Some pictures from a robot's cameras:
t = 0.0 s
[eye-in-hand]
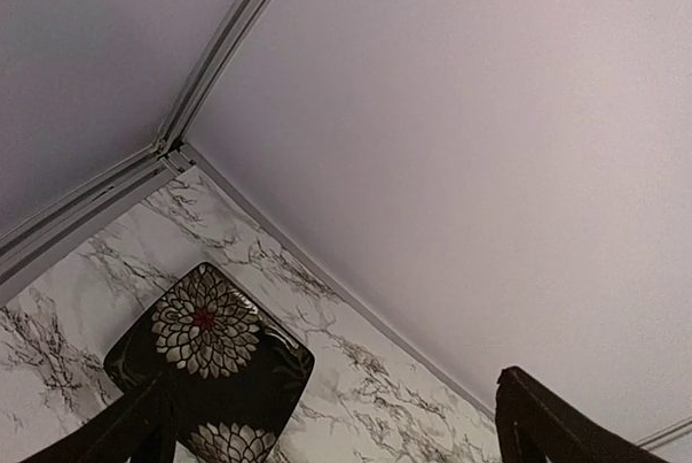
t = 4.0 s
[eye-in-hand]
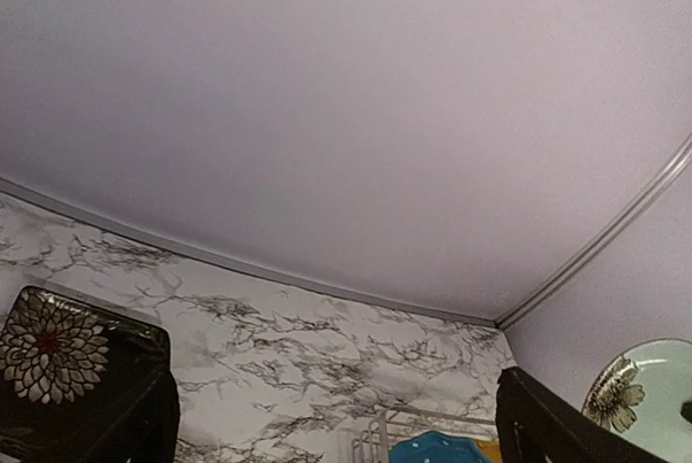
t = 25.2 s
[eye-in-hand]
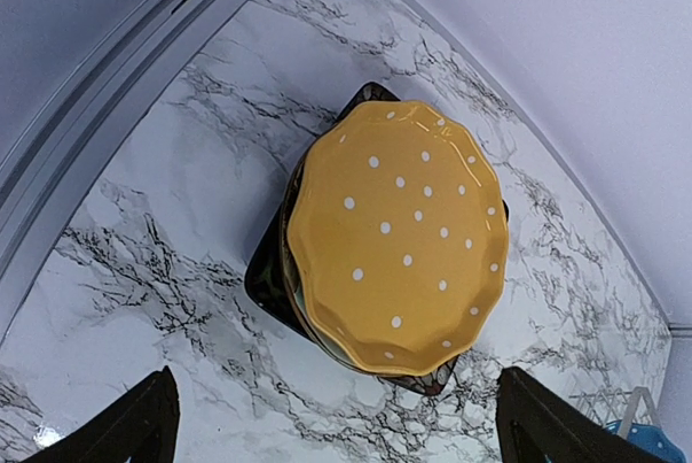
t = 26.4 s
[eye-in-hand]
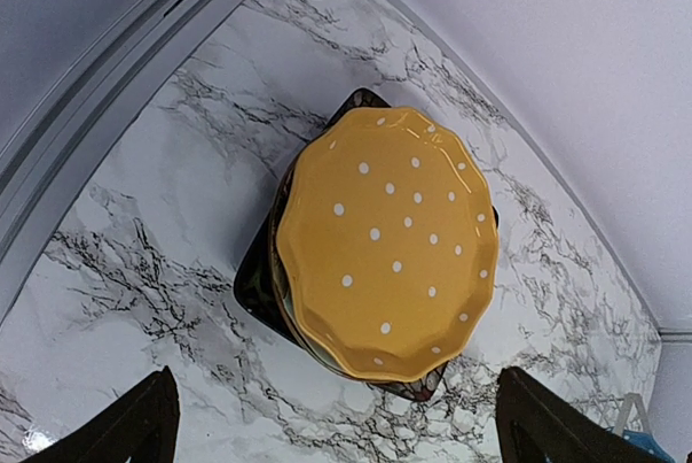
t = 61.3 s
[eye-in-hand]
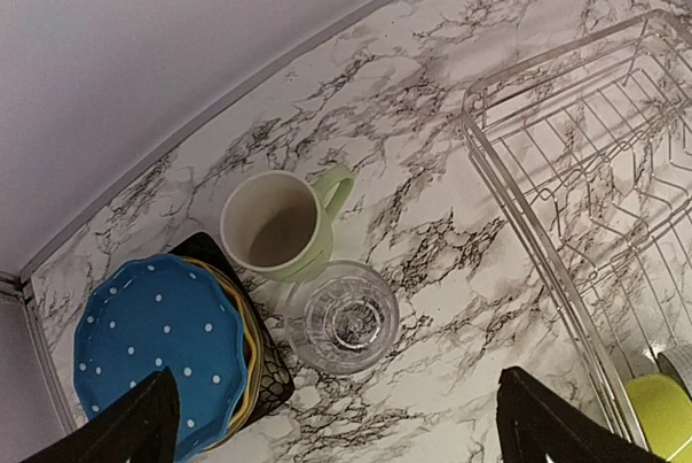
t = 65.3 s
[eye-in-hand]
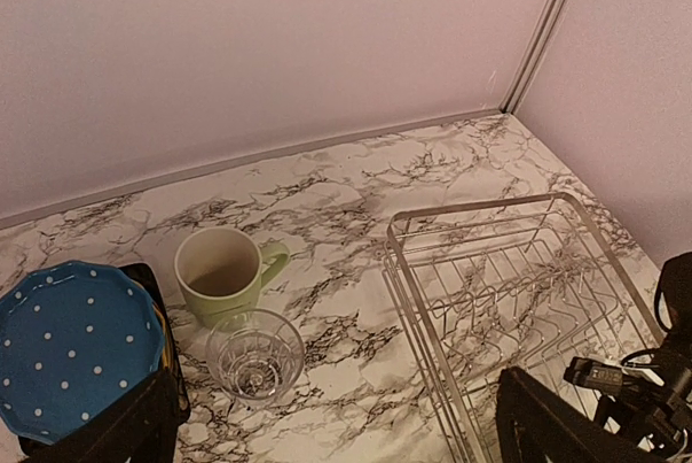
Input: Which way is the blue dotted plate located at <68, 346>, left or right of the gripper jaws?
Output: From the hand's current position, the blue dotted plate located at <68, 346> is to the left.
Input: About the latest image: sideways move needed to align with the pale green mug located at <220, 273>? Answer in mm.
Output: The left/right gap between the gripper fingers and the pale green mug located at <220, 273> measures 119 mm left.
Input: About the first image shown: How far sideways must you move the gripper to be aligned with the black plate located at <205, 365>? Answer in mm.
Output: Relative to the jaws, the side-to-side position of the black plate located at <205, 365> is 140 mm left.
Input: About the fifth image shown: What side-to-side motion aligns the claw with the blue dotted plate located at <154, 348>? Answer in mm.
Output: The left/right gap between the gripper fingers and the blue dotted plate located at <154, 348> measures 169 mm left.
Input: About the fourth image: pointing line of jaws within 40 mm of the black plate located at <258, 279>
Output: No
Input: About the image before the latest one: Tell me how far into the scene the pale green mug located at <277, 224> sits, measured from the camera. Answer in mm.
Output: The estimated depth of the pale green mug located at <277, 224> from the camera is 347 mm.
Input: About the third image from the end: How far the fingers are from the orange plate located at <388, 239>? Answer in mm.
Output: Measured from the fingertips, the orange plate located at <388, 239> is 183 mm away.
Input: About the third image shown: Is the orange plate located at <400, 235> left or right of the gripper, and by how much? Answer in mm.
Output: The left/right gap between the gripper fingers and the orange plate located at <400, 235> measures 46 mm right.
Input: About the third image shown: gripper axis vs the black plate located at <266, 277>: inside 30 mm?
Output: No
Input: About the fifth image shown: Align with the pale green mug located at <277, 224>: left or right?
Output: Relative to my fingers, the pale green mug located at <277, 224> is on my left.
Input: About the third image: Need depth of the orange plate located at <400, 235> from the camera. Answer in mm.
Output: The distance from the camera to the orange plate located at <400, 235> is 270 mm.
